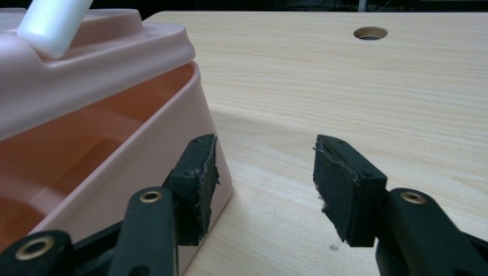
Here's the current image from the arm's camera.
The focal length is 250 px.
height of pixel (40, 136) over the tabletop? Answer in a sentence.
It's 0.053 meters up.
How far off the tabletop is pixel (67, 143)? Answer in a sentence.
Its height is 0.028 meters.
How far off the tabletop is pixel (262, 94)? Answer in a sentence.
Its height is 0.000 meters.
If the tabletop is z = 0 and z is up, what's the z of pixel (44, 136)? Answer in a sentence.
Its height is 0.050 meters.
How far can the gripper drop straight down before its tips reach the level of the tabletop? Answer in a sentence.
I'd estimate 0.113 meters.
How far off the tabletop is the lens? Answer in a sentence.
The camera is at 0.198 meters.
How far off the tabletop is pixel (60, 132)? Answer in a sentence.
Its height is 0.044 meters.
